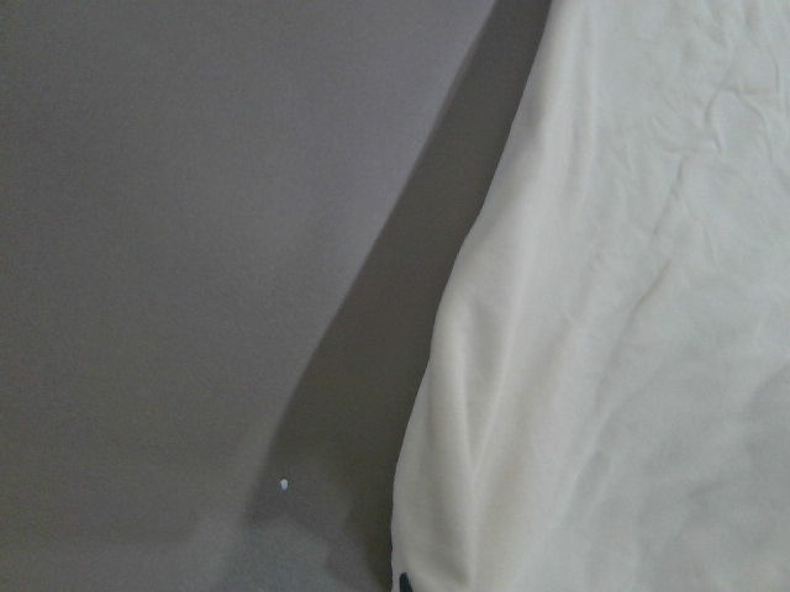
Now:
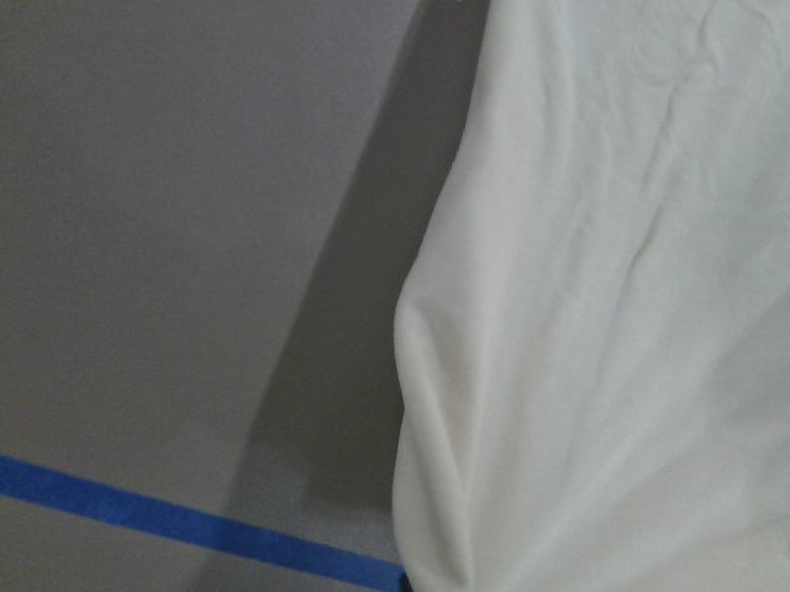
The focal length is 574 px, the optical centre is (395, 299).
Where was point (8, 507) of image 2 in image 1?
out of view
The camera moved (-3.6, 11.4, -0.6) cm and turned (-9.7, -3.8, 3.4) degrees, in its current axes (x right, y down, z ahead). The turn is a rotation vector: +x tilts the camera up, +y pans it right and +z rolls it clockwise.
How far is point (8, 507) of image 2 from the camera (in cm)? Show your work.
Match in image 1: out of view, so can't triangulate
Depth ≈ 15.0 cm
